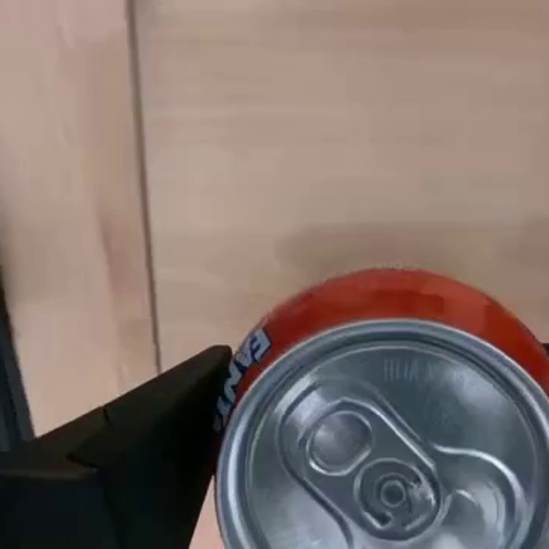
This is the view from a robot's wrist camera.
Check the distance from my fingertips to the silver can at <395, 447>. Report lengths in centimetres. Round it. Tell me briefly.

The silver can at <395, 447> sits 3cm from the gripper's fingertips.

